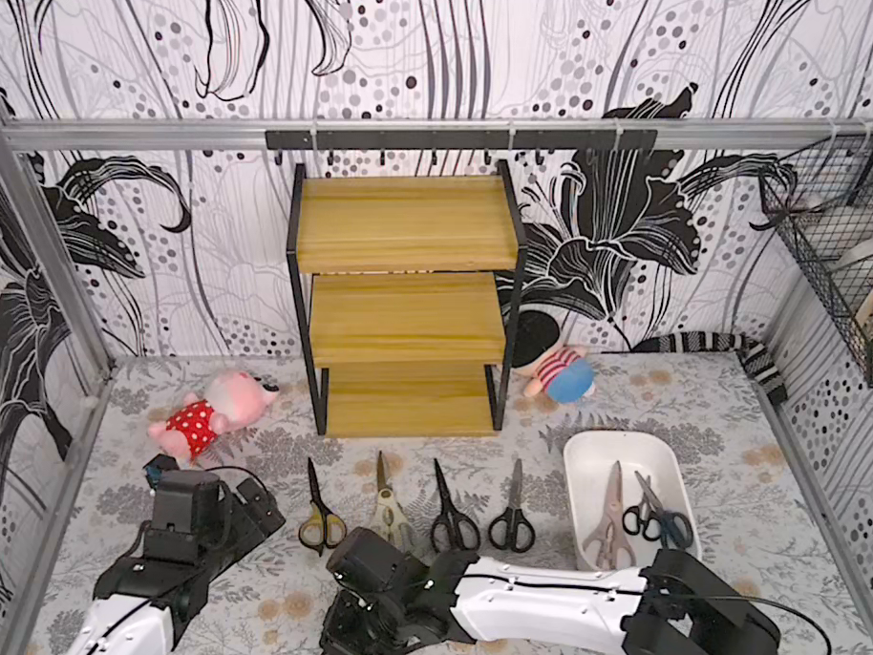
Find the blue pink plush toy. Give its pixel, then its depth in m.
(565, 376), 1.138 m
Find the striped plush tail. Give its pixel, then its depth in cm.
(754, 352), 123.4 cm
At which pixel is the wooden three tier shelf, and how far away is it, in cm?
(405, 283), 113.4 cm
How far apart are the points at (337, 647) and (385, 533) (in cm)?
25.5
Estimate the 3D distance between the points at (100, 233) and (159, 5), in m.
0.363
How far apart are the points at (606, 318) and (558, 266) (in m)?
0.147
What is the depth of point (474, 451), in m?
1.115
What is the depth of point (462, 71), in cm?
89.8
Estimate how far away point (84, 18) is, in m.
0.839
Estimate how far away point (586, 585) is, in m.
0.556
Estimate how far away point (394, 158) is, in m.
0.992
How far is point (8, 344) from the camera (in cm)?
99.8
